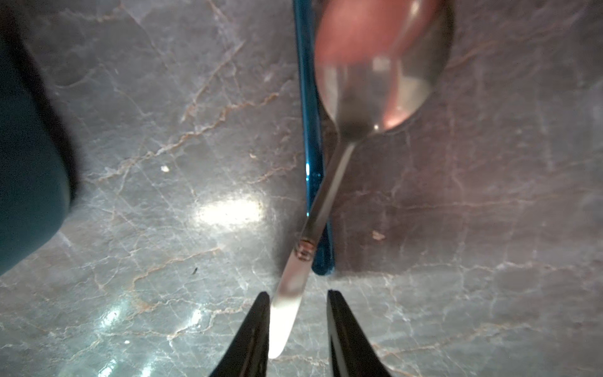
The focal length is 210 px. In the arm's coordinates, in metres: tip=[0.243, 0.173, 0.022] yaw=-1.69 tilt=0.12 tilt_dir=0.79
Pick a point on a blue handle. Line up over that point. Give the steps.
Blue handle: at (310, 130)
Spot straight below the gripper: (301, 279)
Offset right in the picture ≈ 0.003 m
Offset up in the picture ≈ 0.070 m
Picture right, in the arm's axes = (cos(yaw), sin(yaw)) = (cos(-1.69), sin(-1.69)) = (-0.119, -0.993)
Picture up, in the arm's axes = (-sin(yaw), cos(yaw)) = (0.993, -0.119)
Move = offset right × picture right + offset up × picture up = 0.003 × (-0.119, -0.993) + 0.070 × (0.993, -0.119) = (0.069, -0.011) m
Target = tip + move = (0.243, 0.173) + (0.069, -0.011) = (0.312, 0.162) m
Length of the move = √(0.069² + (-0.011)²) = 0.070 m
Lined up already (within 0.02 m)? 0.070 ≥ 0.02, so no
